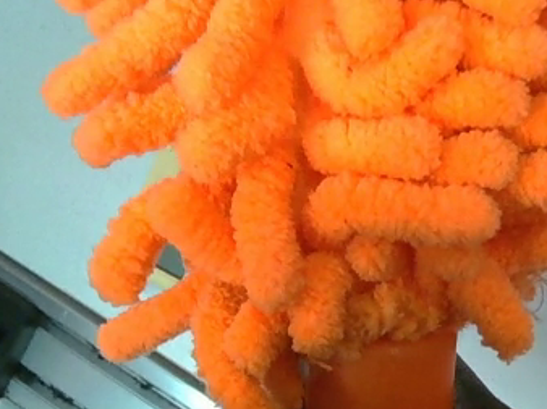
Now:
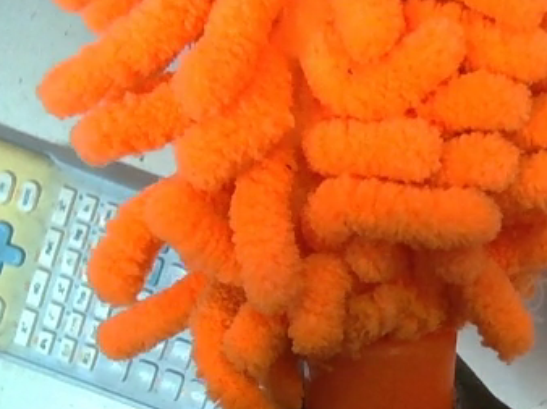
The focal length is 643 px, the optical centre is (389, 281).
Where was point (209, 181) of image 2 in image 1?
moved
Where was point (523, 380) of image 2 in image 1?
out of view
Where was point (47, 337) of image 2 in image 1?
hidden
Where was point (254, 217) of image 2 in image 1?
moved
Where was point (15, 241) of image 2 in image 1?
hidden
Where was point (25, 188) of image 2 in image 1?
hidden
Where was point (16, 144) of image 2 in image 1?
hidden
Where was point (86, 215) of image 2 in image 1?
hidden
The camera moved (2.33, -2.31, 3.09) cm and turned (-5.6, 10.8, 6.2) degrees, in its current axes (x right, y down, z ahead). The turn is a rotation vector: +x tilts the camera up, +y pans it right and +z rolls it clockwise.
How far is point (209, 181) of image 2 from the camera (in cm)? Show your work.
In image 1: it moved, so can't triangulate
Estimated depth ≈ 7.7 cm
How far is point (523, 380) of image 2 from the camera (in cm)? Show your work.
In image 1: out of view, so can't triangulate
Estimated depth ≈ 25.4 cm
